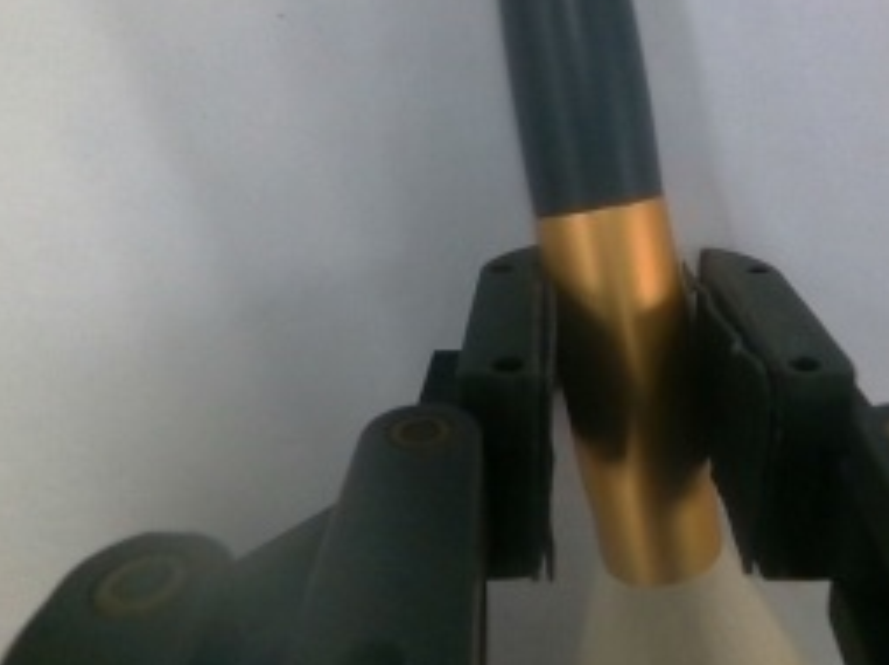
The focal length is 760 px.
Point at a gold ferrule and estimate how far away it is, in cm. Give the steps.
Pixel: (610, 257)
Opposite edges: (603, 211), (663, 581)
Span in pixels = √((663 − 603)² + (581 − 211)²) = 375 px
Actual span ≈ 4.5 cm
Depth = focal length × actual span / span in pixels = 760 × 4.5 / 375 = 9.1 cm
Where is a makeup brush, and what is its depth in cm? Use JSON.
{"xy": [684, 624], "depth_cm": 11.7}
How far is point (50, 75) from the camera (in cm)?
10.5
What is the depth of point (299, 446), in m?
0.113
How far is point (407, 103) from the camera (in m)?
0.104
